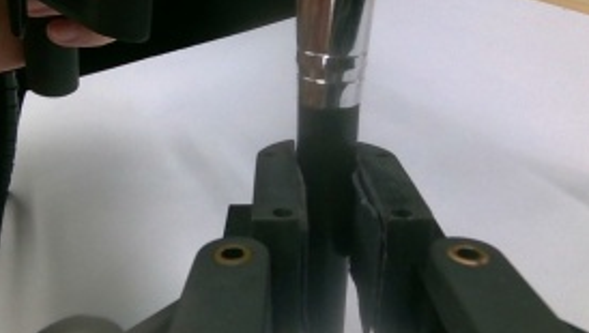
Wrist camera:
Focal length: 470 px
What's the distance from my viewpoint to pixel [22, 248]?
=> roughly 0.273m
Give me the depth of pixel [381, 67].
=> roughly 0.397m
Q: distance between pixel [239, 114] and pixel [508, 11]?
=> roughly 0.285m
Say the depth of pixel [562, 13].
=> roughly 0.429m
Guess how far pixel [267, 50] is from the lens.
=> roughly 0.462m
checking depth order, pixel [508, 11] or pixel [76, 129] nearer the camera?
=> pixel [76, 129]
